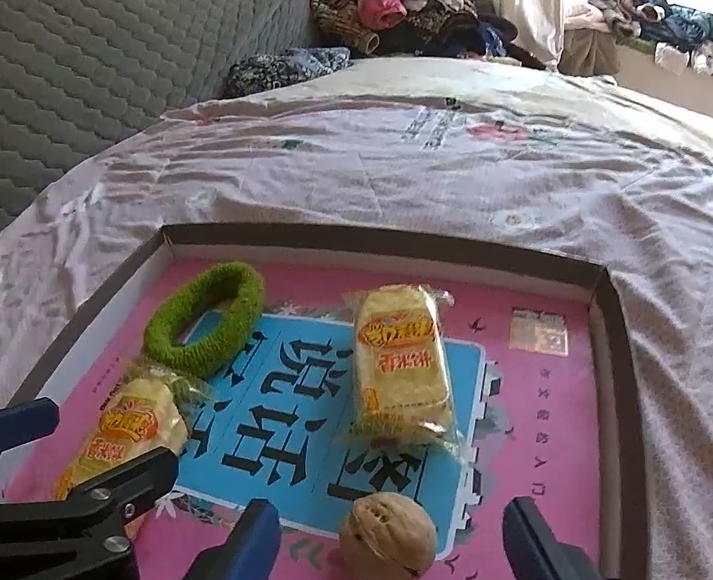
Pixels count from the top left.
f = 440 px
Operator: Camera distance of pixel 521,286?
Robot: About 24.6 cm
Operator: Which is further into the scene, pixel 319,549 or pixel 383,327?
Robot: Pixel 383,327
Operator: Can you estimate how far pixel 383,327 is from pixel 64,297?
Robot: About 28.4 cm
